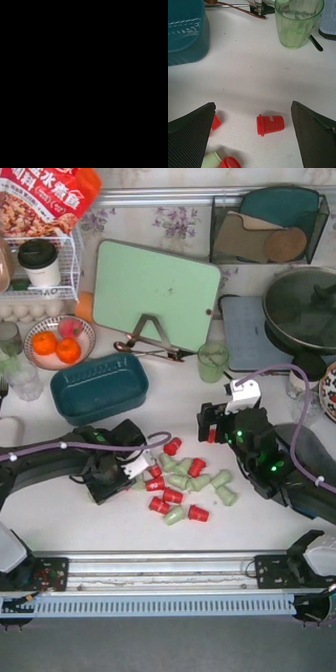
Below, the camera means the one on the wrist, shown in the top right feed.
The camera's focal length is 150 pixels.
Looking at this photo, what's the depth of the lone red capsule near (x=270, y=125)? In centimetres, please. No need to be exact. Return JSON.

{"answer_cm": 24}

Between the spot at (x=319, y=10) and the spot at (x=268, y=66), which is further from where the shot was taken? Return JSON.

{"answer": "spot at (x=268, y=66)"}

Camera distance of the spot at (x=335, y=110)? In centimetres, please. No need to be exact. Return JSON.

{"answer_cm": 26}

